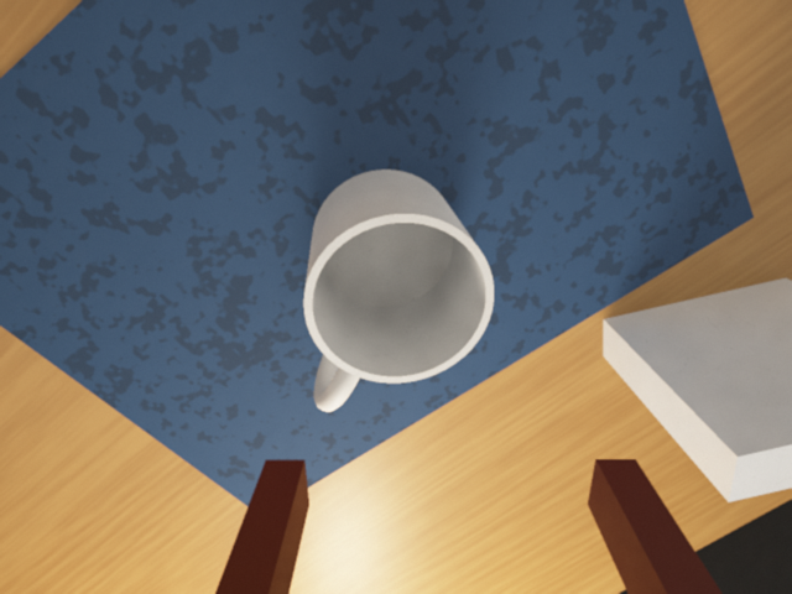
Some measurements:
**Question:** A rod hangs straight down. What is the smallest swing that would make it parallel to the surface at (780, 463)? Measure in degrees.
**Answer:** 90 degrees

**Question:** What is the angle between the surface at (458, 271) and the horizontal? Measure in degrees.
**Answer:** 90 degrees

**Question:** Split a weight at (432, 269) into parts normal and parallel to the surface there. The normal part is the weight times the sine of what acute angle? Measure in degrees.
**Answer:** 90 degrees

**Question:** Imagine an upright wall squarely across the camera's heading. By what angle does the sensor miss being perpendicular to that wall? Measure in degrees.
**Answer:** 28 degrees

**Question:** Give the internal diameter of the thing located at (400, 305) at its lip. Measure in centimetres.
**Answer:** 6.5 centimeters

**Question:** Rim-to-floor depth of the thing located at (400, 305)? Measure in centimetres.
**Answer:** 5.9 centimeters

